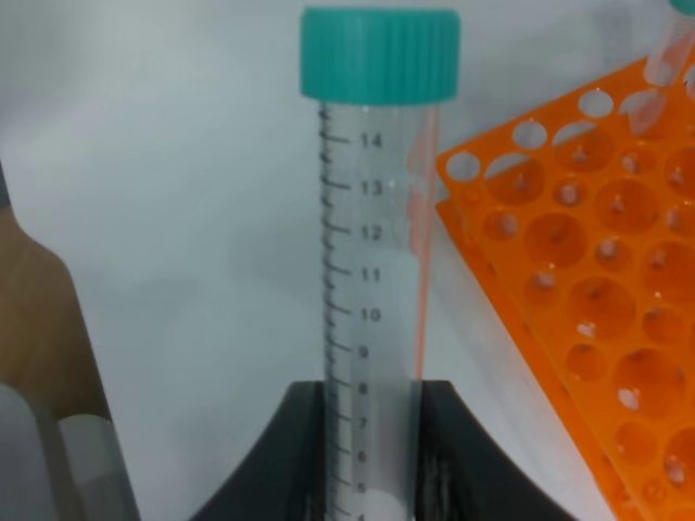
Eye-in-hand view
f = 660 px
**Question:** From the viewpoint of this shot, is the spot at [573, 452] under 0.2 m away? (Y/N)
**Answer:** N

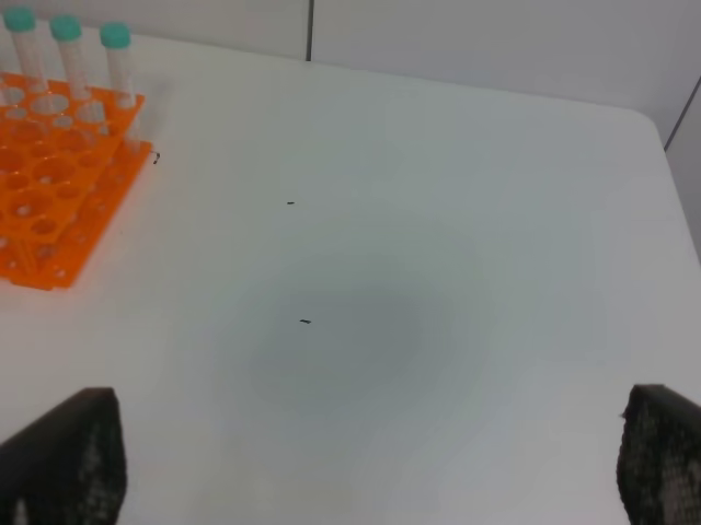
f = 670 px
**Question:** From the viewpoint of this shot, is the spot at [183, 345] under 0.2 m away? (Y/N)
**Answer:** N

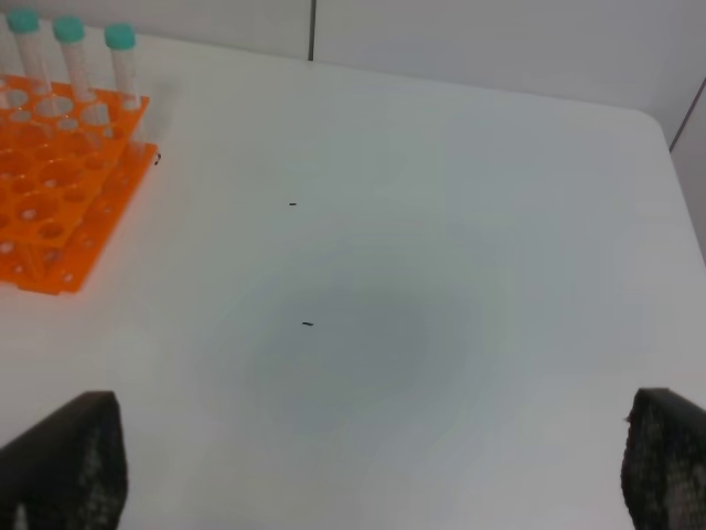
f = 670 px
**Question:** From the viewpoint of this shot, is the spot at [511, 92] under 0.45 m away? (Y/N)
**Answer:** N

